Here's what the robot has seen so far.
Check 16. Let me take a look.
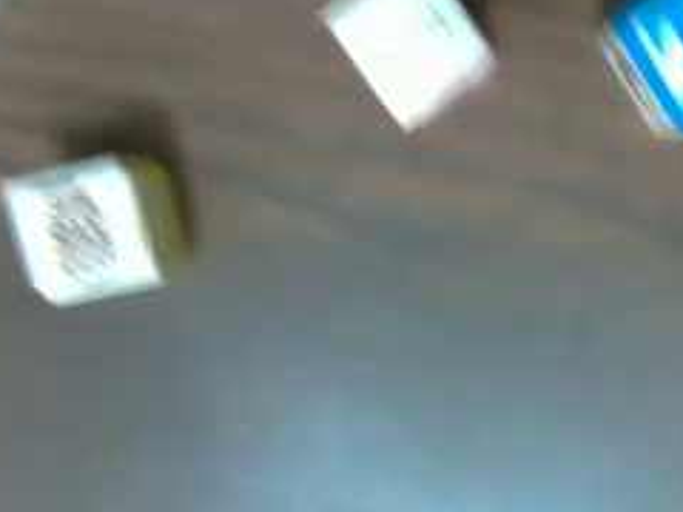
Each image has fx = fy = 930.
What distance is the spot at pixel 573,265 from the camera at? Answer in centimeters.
26.1
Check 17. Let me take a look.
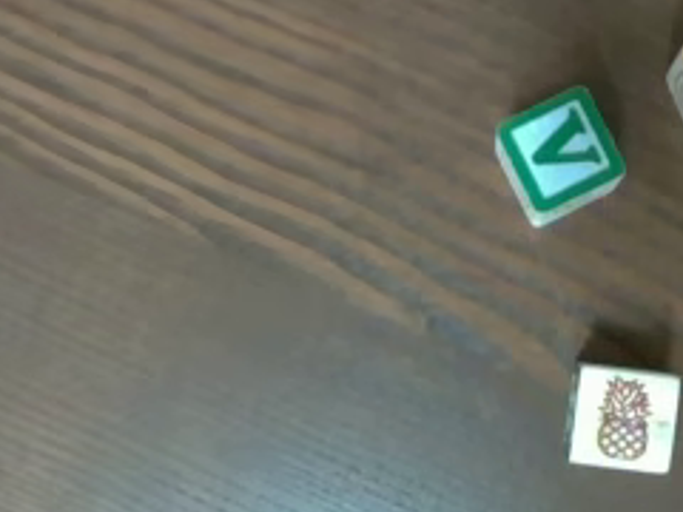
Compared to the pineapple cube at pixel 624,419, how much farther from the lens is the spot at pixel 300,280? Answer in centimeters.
5.2
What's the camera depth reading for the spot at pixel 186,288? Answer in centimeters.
31.9
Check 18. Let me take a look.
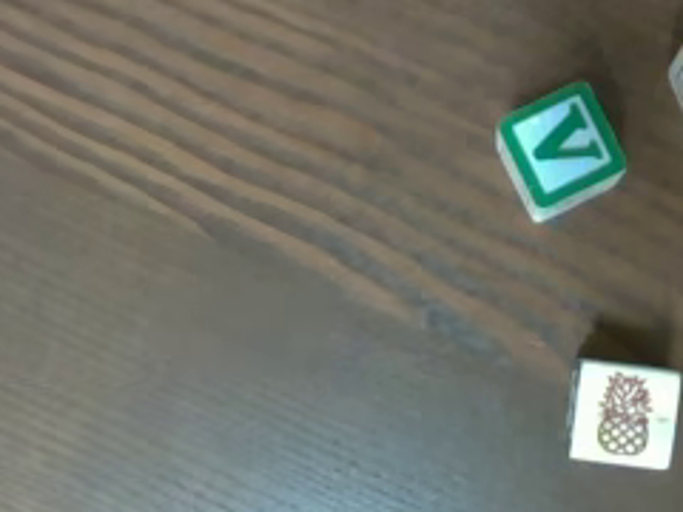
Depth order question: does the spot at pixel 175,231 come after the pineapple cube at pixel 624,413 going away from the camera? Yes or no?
yes
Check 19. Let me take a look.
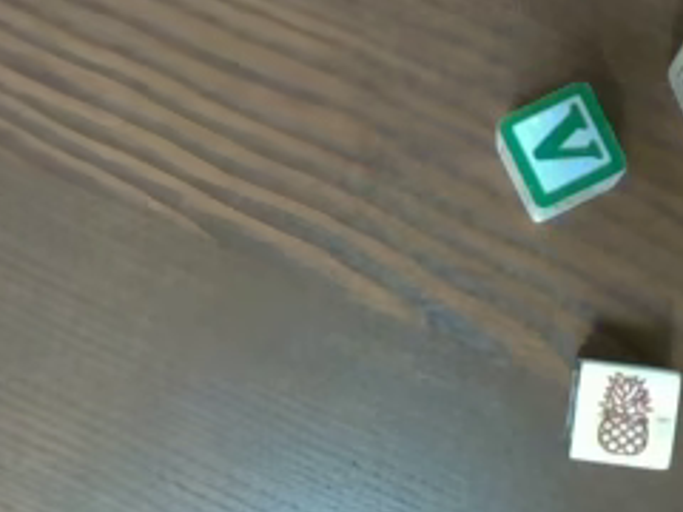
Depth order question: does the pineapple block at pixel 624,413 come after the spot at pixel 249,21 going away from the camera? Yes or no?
no
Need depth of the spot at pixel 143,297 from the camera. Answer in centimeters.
32.1
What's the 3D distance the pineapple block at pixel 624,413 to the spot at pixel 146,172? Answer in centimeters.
17.4
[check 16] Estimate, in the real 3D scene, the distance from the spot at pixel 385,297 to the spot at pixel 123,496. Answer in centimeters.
10.0
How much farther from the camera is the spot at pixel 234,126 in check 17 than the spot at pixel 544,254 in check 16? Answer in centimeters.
6.0
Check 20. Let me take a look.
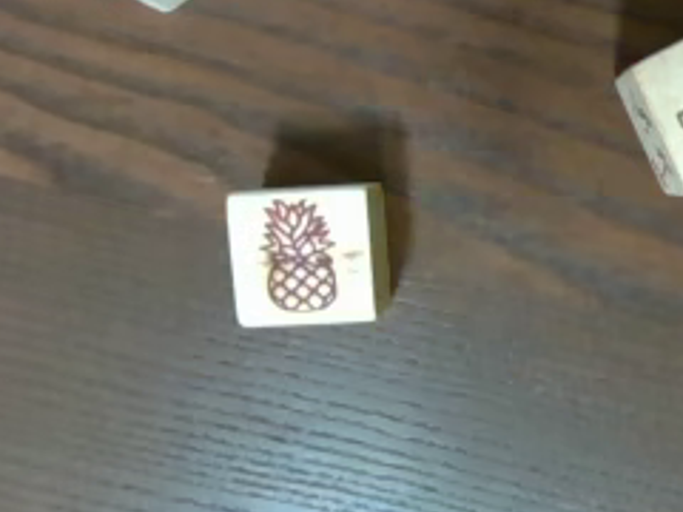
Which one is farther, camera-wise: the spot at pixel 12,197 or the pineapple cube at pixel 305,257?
spot at pixel 12,197
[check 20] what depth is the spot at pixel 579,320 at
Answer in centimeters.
22.6
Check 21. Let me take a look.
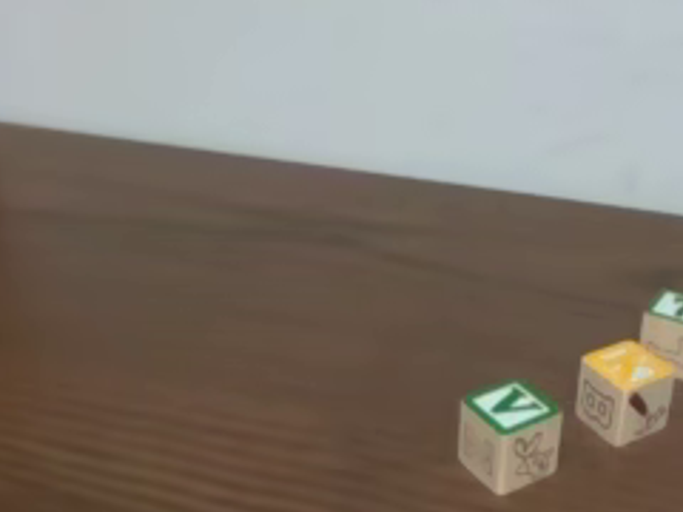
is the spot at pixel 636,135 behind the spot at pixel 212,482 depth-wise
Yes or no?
yes
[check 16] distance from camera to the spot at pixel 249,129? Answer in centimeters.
27.2
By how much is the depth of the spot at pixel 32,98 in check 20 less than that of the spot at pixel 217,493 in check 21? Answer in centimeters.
12.3
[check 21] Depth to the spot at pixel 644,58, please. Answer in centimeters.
56.6
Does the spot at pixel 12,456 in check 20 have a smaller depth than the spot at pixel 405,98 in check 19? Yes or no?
yes
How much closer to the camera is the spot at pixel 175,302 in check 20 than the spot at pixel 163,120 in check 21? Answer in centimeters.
47.4
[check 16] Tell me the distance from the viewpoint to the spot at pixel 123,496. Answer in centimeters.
28.8
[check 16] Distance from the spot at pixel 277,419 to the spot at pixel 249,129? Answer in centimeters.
8.4
